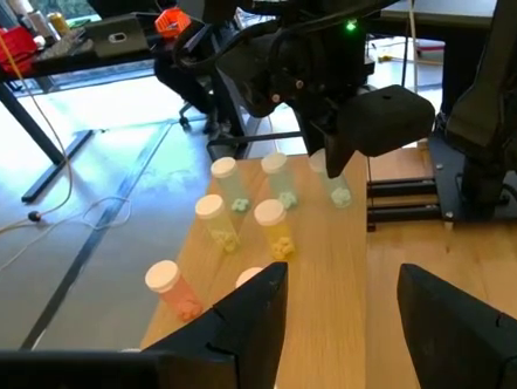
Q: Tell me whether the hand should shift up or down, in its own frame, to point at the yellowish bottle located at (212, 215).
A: down
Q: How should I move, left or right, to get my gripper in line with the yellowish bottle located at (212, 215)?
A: left
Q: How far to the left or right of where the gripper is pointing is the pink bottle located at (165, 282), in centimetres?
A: 13.2 cm to the left
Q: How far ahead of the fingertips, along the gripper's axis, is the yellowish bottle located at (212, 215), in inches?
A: ~9.4 in
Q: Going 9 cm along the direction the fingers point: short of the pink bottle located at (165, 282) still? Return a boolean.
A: true
